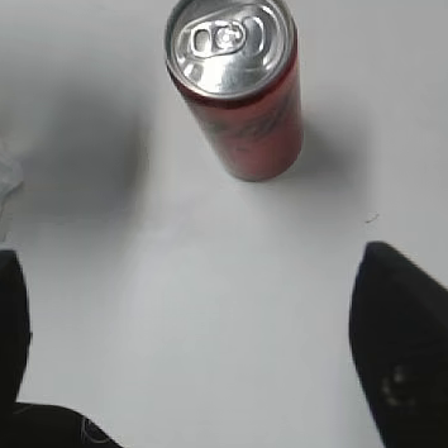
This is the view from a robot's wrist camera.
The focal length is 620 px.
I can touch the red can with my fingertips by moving 0.7 inches to the right, 0.7 inches up and 5.9 inches forward.
